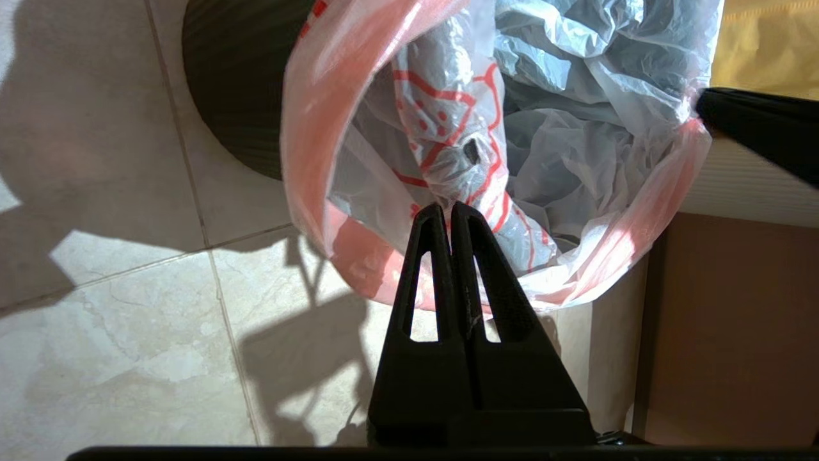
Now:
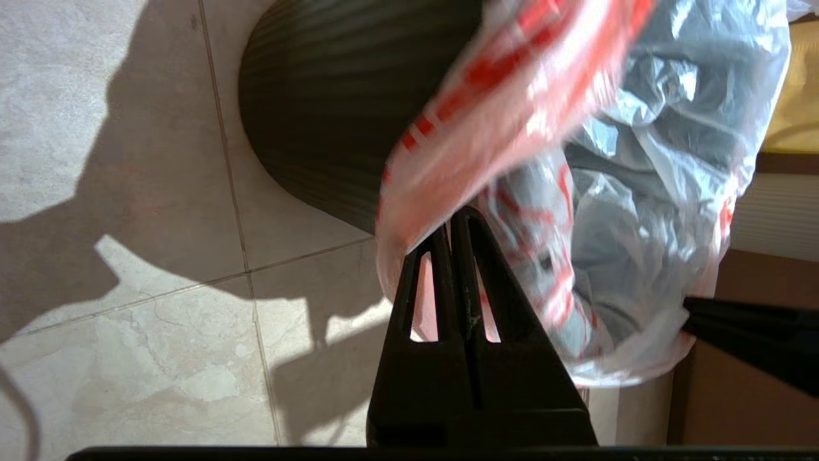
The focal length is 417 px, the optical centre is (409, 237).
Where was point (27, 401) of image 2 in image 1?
out of view
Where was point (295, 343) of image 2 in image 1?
[264, 319]
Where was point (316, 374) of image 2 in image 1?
[287, 349]
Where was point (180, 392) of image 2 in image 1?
[144, 373]
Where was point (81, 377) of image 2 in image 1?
[32, 363]
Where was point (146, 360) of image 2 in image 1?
[104, 342]
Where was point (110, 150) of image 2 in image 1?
[44, 120]
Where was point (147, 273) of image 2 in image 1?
[98, 252]
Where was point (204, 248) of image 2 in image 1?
[159, 224]
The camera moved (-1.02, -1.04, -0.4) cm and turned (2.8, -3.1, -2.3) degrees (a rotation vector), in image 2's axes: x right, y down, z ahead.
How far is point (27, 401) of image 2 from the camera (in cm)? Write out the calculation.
Match in image 1: out of view, so can't triangulate
Estimated depth ≈ 27.4 cm
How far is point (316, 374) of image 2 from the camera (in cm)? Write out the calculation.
Match in image 1: (287, 349)
Lens distortion: small
Corrected for the turn = (287, 349) rotated by (-2.8, 3.1, 2.3) degrees = (305, 365)
Disparity in x = 305 − 316 = -11 px
Pixels from centre = 305 − 409 = -104 px
Depth = (focal length × move right − pixels from centre × move ahead) ÷ disparity = (417 × (-1.02) − (-104) × (-0.4)) ÷ (-11) = (-425.34 − 41.6) ÷ (-11) = -466.94 ÷ (-11) = 42.4 cm
